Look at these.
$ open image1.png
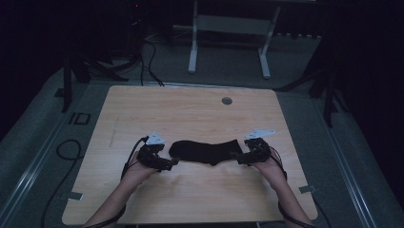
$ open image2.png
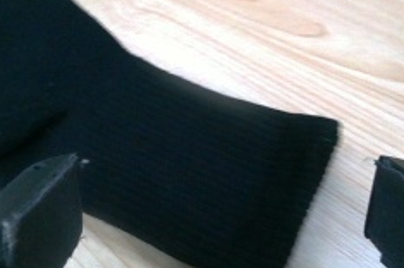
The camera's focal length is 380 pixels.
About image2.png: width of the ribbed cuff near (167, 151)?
Best guess: 101 mm.

